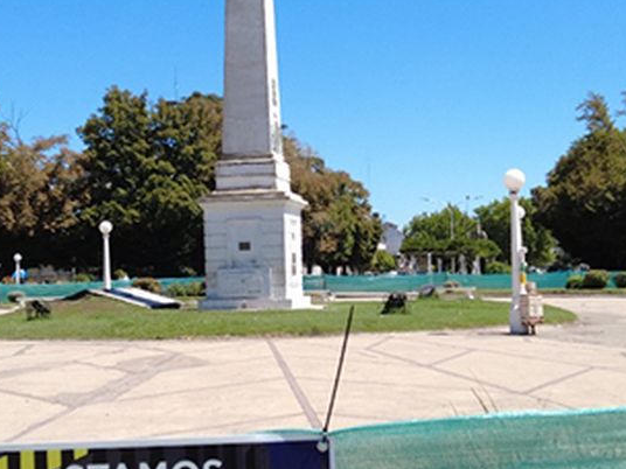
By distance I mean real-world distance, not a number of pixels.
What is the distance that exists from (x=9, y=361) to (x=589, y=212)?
5649 cm

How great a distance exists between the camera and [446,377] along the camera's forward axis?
12.0 meters

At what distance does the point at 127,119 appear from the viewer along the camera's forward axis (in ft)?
197

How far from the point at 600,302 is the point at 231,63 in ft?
53.5

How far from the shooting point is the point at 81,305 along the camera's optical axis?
3055 cm

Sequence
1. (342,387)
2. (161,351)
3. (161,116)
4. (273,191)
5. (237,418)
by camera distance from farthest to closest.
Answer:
(161,116) > (273,191) > (161,351) > (342,387) > (237,418)

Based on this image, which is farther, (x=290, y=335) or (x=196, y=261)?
(x=196, y=261)

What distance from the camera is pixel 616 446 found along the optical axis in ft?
10.8

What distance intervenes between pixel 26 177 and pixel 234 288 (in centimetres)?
3591

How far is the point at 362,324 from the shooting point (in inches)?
814

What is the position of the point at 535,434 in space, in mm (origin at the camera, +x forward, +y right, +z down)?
(3253, 686, 627)

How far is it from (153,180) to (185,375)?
47032 mm

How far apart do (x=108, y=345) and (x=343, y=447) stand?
14500 mm

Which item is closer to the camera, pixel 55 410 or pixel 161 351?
pixel 55 410

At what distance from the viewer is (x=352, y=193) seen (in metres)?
78.7

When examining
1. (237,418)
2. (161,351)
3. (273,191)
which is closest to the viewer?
(237,418)

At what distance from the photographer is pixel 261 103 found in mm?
28193

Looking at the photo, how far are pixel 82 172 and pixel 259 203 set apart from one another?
35.2 metres

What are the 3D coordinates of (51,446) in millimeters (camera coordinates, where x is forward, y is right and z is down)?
(2380, -631, 512)

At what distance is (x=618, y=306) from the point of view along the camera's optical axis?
32861 millimetres

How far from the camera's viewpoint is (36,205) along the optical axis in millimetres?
60470

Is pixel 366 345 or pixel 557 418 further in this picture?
pixel 366 345

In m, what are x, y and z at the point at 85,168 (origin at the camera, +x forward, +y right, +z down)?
(60.13, -13.87, -4.01)
